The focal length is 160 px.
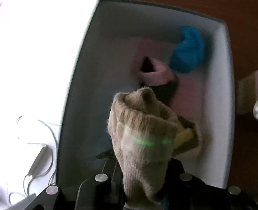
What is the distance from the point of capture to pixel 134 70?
0.274 metres

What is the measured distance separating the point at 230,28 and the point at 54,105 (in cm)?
89.2

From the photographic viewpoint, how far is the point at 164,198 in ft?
0.235

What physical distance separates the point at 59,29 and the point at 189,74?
3.292 feet

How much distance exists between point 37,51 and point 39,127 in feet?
1.631

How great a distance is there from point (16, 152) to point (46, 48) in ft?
2.266

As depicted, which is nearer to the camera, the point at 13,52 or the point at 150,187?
the point at 150,187

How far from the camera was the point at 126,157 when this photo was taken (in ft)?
0.231

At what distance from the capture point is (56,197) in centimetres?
6.4

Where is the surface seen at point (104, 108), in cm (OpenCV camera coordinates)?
(-4.0, 0.5, 26.2)

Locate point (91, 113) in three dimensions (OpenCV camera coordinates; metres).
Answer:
(-0.061, 0.014, 0.259)

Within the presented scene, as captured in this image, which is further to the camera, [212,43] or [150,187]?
[212,43]

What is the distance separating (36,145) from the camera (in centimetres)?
82.8

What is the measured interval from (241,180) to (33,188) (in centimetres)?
104.1

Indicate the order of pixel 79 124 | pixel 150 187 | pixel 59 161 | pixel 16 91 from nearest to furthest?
pixel 150 187, pixel 59 161, pixel 79 124, pixel 16 91

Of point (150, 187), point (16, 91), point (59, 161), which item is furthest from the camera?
point (16, 91)

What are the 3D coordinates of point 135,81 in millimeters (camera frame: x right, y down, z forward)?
(10, -39, 269)

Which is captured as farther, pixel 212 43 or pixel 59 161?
pixel 212 43

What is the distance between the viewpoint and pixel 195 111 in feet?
0.846

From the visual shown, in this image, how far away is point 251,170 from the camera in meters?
0.230

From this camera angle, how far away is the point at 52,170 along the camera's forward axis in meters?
0.798

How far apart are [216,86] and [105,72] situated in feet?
0.598

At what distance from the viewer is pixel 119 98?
0.076 m
